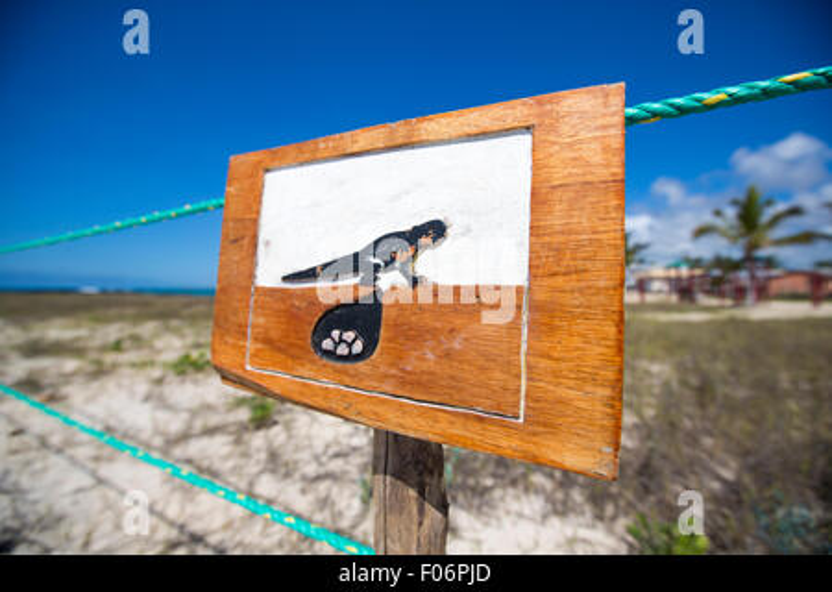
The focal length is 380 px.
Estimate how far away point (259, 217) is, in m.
0.480
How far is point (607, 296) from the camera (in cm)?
31.8
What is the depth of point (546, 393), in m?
0.335
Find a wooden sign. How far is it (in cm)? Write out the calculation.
Location: (439, 278)
Edges: (220, 271), (620, 282)
Size in the image = sqrt((620 - 220)**2 + (282 - 271)**2) = 400 px
True size ~ 39.4 cm
Distance = focal length * true size / size in the image = 380 * 39.4 / 400 = 37.4 cm
